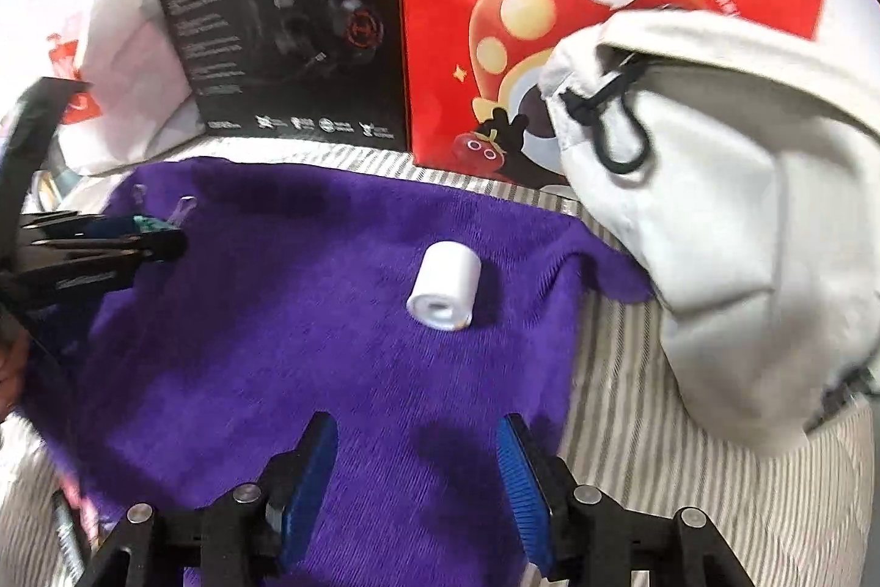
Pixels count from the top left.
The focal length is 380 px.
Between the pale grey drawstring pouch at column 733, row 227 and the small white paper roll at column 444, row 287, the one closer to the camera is the pale grey drawstring pouch.
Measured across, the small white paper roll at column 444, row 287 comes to 28 mm.
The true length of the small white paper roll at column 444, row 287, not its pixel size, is 42 mm.
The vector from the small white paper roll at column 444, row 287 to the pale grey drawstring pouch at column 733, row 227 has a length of 121 mm.
